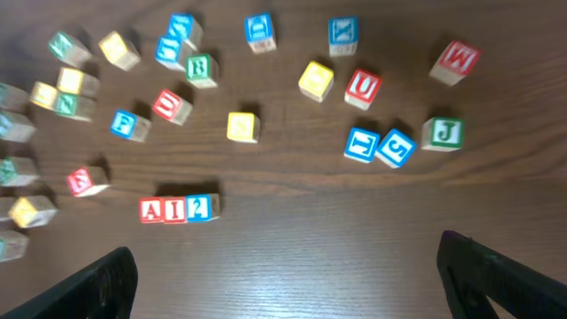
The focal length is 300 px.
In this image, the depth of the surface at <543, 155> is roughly 31.4 cm.
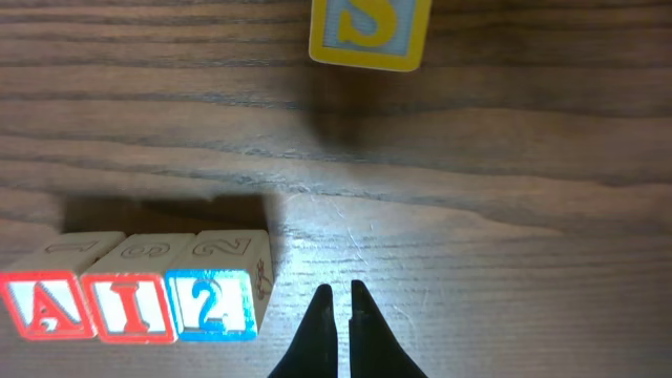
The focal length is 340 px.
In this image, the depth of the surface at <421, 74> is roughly 11.9 cm.
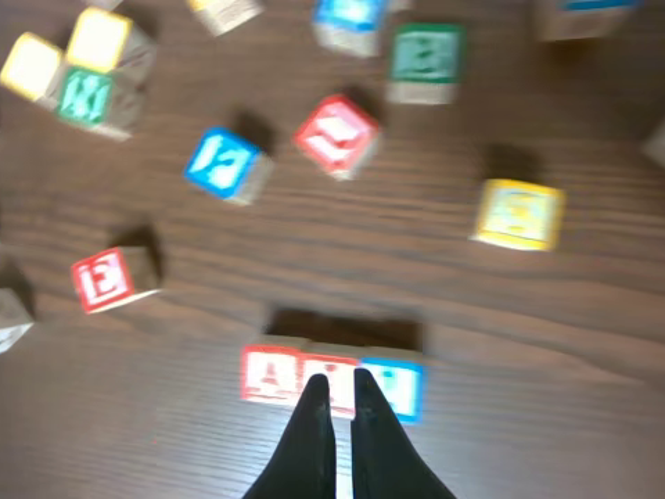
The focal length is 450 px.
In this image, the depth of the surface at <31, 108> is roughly 28.9 cm.
